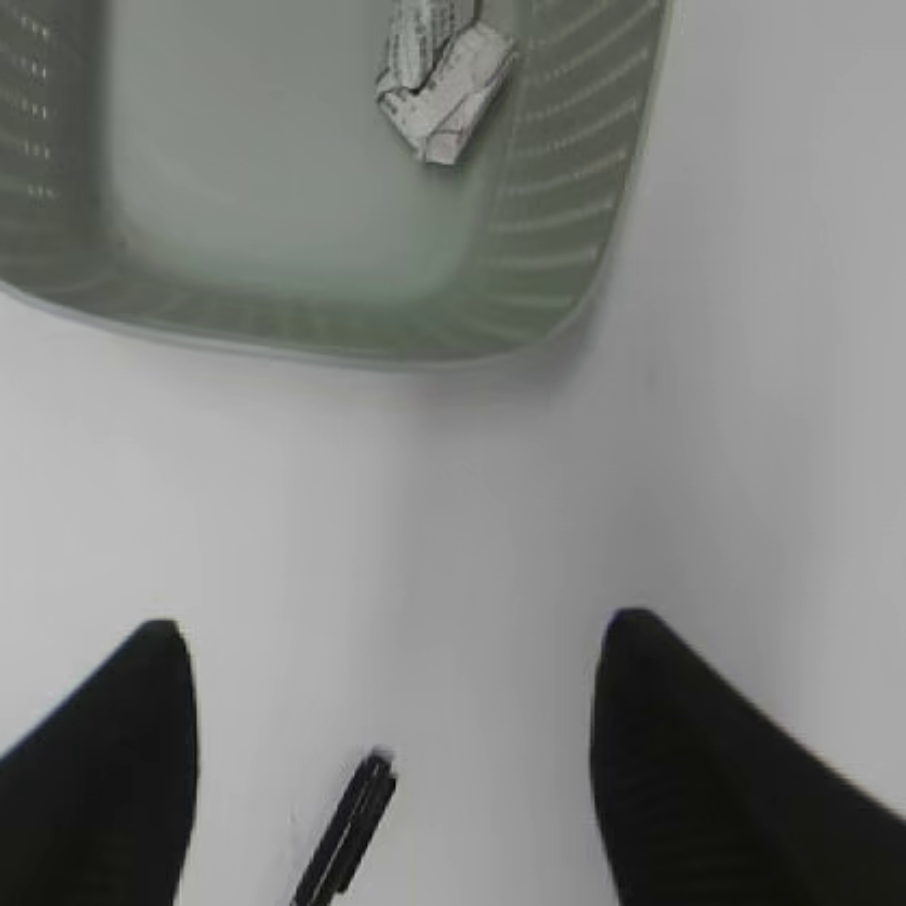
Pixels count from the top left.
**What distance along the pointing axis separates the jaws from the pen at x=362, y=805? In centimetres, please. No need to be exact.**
15 cm from the fingertips.

